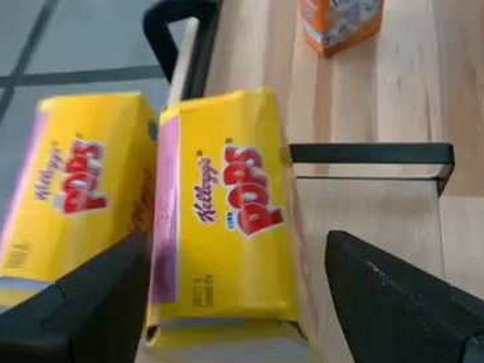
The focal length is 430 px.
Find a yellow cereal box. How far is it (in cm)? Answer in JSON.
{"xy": [230, 311], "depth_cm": 9.9}
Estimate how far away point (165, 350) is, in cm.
10.7
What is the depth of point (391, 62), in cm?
44.4
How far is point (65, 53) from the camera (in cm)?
204.7
